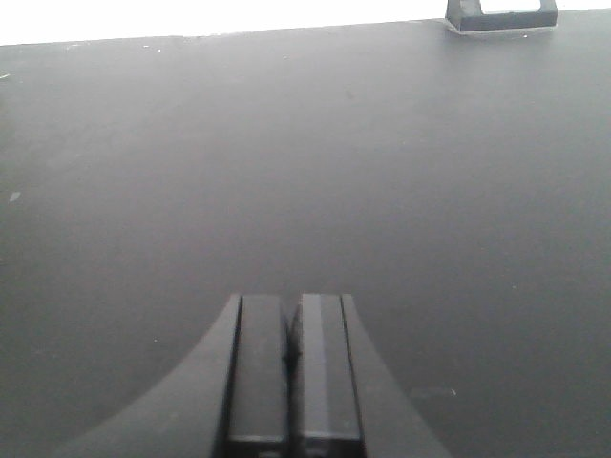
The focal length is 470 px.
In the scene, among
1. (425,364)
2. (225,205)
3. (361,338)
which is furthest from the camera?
(225,205)

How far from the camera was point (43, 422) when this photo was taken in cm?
23.6

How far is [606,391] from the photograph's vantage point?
0.744ft

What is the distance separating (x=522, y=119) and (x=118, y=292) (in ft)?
1.356

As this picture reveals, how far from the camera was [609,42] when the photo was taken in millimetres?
672

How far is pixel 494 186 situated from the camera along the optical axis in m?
0.388

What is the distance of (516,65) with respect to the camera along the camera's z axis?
0.612 m

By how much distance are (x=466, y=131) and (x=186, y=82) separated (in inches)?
14.67

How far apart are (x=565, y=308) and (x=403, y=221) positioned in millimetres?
120

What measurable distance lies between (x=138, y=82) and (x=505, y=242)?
1.714 ft

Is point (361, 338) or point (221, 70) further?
point (221, 70)

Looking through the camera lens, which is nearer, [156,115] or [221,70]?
[156,115]

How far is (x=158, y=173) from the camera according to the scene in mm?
443

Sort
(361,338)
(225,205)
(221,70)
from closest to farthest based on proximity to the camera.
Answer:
(361,338) → (225,205) → (221,70)

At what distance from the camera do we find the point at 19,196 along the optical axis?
0.421 m

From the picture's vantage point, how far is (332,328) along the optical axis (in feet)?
0.329

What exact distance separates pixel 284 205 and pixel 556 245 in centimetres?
19.8

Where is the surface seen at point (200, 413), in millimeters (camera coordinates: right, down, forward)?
(-14, 31, 72)

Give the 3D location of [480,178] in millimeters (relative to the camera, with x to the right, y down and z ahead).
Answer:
(157, -25, 399)

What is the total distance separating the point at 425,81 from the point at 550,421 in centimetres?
44.4

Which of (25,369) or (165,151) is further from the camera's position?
(165,151)

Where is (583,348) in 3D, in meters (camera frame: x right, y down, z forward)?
(0.153, 0.074, 0.251)

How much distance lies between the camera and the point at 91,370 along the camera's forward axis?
25.8cm
